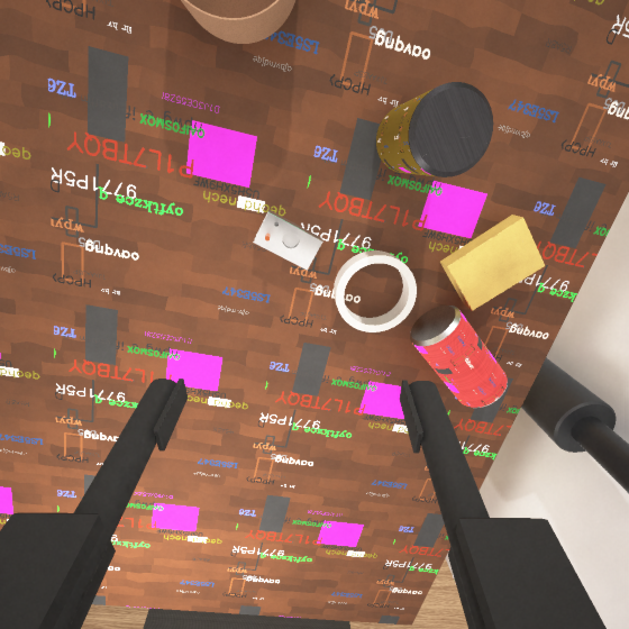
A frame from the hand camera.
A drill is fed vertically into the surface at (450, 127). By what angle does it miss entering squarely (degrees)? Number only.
0
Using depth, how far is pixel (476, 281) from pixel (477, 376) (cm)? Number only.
11
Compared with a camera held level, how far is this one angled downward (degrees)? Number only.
68
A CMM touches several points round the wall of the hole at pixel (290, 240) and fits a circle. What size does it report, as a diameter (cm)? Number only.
2
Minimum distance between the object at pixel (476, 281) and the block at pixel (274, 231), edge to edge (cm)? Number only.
14
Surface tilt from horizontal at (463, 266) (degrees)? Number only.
0
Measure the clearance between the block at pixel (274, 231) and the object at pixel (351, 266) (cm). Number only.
4
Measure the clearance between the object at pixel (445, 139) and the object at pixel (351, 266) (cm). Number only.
9
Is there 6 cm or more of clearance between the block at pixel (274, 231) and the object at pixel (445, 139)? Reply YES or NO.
YES
